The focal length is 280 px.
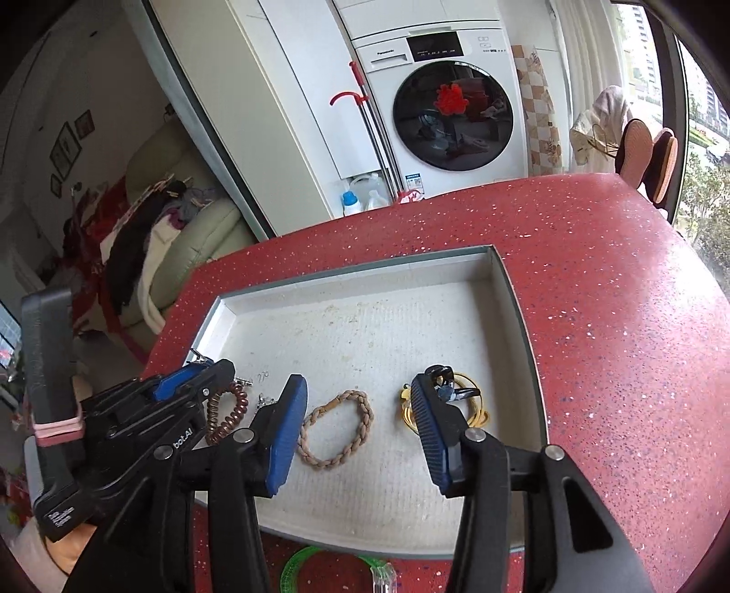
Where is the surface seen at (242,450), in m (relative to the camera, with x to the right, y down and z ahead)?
(-0.033, 0.040, 0.069)

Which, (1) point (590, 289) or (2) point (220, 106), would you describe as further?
(2) point (220, 106)

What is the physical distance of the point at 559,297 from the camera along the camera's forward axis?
7.45 inches

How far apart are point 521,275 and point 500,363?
0.305 ft

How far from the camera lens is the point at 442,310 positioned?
22.0 cm

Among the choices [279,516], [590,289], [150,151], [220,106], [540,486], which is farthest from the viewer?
[150,151]

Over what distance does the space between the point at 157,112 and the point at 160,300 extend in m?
1.566

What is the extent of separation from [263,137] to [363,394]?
91.7 centimetres

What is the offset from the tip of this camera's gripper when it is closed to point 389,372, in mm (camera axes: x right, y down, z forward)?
(22, 8, 71)

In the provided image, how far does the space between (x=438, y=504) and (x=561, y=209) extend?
0.327 m

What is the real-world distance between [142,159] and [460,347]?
5.896 feet

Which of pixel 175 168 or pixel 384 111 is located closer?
pixel 384 111

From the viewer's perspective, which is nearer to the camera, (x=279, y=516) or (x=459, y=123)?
(x=279, y=516)

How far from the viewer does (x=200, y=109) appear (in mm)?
675

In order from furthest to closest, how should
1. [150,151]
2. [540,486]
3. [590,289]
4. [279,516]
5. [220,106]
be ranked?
[150,151] → [220,106] → [590,289] → [279,516] → [540,486]

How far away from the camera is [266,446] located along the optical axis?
0.243 feet

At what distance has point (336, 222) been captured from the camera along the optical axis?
38.2cm

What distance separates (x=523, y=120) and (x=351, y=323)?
1.184m

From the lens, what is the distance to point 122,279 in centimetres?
81.6

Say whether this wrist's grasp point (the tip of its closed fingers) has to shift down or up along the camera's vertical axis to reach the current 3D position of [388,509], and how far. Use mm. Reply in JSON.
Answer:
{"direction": "down", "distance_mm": 82}

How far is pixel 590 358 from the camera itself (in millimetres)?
149

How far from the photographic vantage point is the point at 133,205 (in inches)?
34.73

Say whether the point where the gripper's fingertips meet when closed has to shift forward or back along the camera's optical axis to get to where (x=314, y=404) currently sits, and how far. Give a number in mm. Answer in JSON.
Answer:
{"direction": "forward", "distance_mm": 74}

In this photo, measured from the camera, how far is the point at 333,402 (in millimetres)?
192

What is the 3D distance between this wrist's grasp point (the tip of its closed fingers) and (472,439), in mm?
66

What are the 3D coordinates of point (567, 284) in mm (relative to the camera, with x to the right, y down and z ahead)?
(182, -23, 193)

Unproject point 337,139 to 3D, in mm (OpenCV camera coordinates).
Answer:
(-84, -737, 1042)
